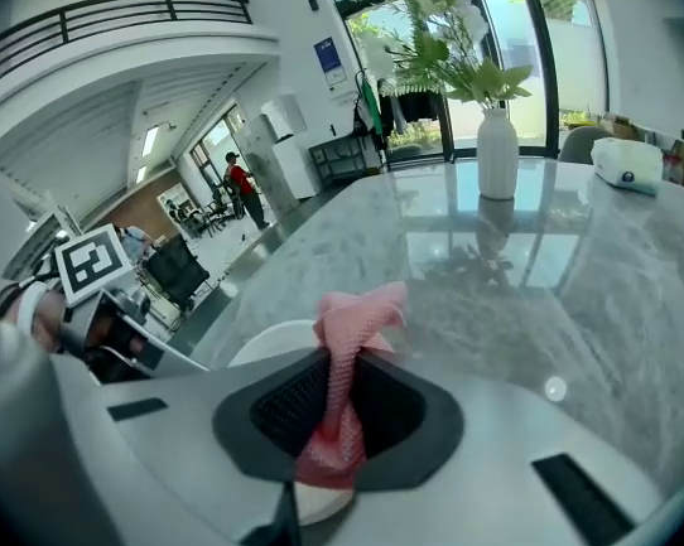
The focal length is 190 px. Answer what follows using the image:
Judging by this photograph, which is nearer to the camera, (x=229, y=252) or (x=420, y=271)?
(x=420, y=271)

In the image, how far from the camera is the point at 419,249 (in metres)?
0.218

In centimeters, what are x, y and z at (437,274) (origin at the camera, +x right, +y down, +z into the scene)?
(9.7, 0.2, 18.2)

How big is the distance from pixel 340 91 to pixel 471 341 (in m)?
3.336

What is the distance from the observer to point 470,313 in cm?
14.2

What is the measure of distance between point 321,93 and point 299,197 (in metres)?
1.789

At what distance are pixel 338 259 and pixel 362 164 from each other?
3.040 metres

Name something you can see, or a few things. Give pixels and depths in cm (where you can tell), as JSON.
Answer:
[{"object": "cloth", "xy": [350, 354]}, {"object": "plate", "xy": [269, 343], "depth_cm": 17.9}]

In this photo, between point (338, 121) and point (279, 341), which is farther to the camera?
point (338, 121)

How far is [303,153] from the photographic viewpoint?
8.828ft

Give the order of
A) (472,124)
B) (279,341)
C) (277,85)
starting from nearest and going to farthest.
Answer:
1. (279,341)
2. (472,124)
3. (277,85)

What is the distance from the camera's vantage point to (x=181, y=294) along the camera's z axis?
1605mm

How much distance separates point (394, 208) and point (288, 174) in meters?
3.297

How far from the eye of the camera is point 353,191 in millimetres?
439

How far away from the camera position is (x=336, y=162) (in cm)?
286.3

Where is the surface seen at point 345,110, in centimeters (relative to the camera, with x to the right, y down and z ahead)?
(4.8, -243.4, 226.5)

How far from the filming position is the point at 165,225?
165.25 inches

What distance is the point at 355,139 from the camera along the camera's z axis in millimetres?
2479
